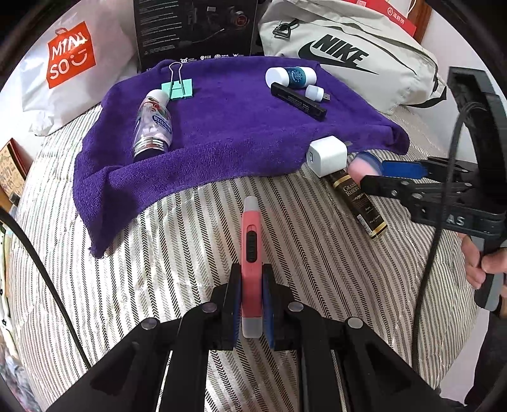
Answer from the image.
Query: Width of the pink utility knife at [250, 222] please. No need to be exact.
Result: About 1 centimeter.
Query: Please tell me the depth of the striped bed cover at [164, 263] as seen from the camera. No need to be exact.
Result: It's 13 centimeters away.
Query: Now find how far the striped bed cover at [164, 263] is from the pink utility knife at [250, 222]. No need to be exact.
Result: It's about 7 centimeters.
